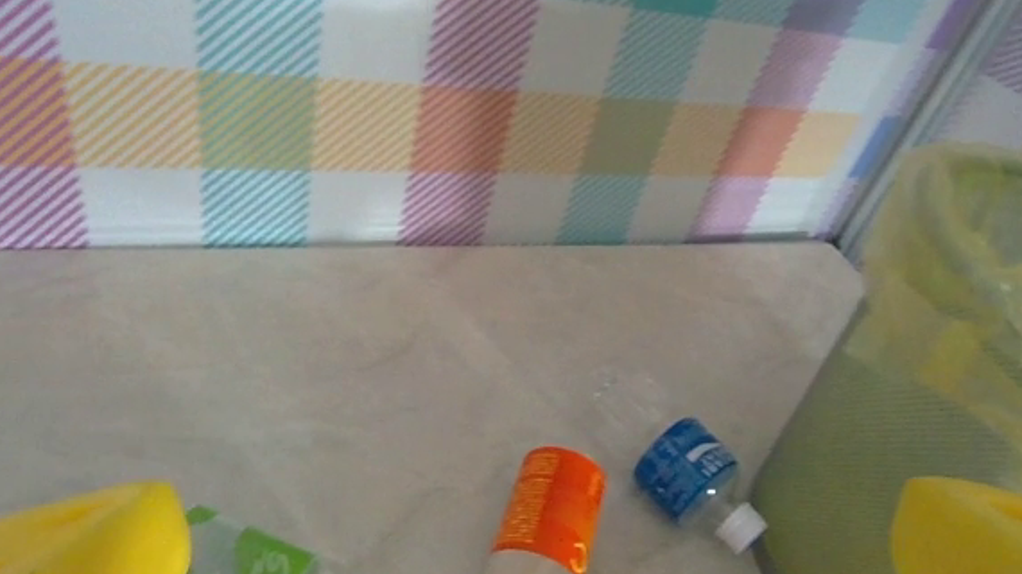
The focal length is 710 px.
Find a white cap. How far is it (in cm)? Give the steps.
Location: (744, 526)
Endpoints: (726, 543), (757, 511)
Size in the image = √((757 - 726)² + (543 - 511)²) = 45 px
Physical size ≈ 3.0 cm
Depth = focal length · physical size / size in the image = 710 · 3.0 / 45 = 47.3 cm
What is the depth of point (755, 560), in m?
0.502
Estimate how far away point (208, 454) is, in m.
0.465
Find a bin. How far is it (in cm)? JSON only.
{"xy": [970, 370], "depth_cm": 30.8}
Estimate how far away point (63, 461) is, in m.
0.436
